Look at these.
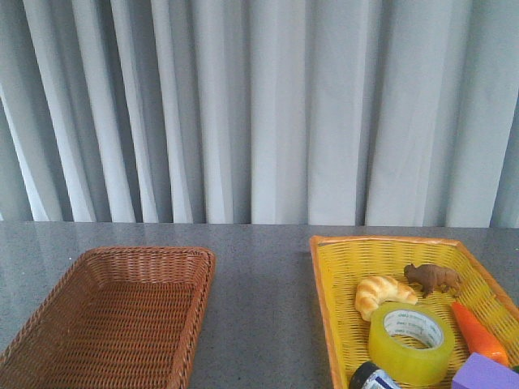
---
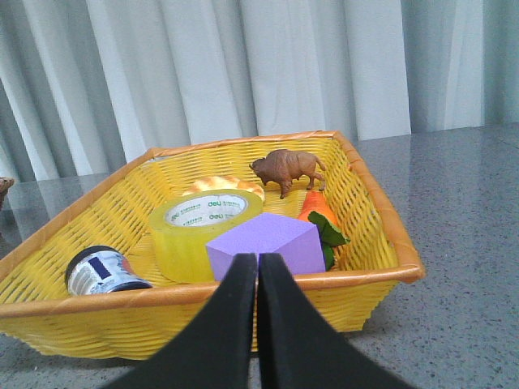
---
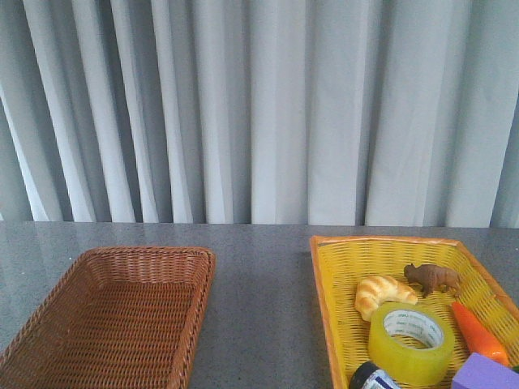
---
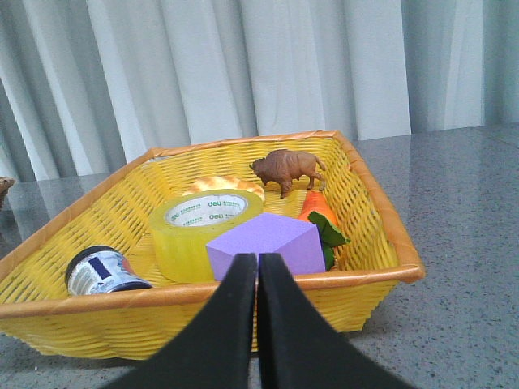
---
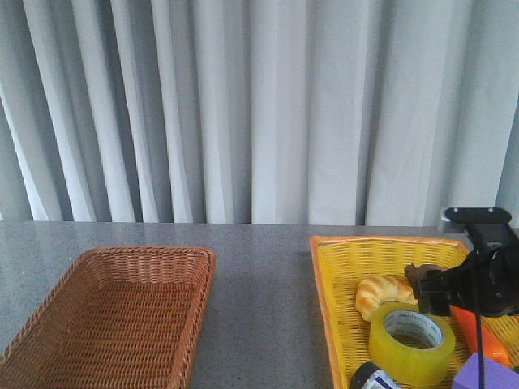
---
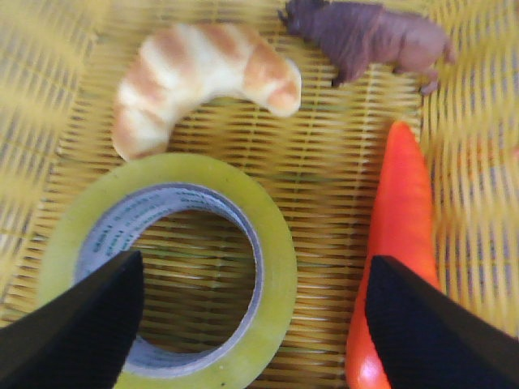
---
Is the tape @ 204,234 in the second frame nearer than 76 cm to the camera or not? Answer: yes
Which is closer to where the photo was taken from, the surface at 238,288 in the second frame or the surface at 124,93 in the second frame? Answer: surface at 238,288 in the second frame
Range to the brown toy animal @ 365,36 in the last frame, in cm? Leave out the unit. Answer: 21.4
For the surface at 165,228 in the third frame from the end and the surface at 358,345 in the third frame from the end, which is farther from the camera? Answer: surface at 165,228 in the third frame from the end
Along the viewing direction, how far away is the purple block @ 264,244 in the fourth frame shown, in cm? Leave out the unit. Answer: 26.1
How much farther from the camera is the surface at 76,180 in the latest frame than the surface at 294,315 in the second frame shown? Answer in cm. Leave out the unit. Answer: 16.3
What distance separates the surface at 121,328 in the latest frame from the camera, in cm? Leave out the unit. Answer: 9.4
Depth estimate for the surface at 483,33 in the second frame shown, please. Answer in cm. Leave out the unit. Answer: 65.3
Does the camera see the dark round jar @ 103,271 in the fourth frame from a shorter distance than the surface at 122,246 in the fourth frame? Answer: yes
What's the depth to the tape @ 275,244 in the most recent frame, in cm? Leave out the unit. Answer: 18.2
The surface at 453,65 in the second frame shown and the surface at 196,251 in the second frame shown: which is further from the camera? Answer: surface at 453,65 in the second frame shown
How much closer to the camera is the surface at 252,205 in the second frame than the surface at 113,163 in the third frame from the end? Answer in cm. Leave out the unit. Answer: 43.7
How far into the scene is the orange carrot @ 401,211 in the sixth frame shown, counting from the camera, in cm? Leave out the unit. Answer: 20.3
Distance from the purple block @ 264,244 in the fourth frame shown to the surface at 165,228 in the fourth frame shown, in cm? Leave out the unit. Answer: 12.5
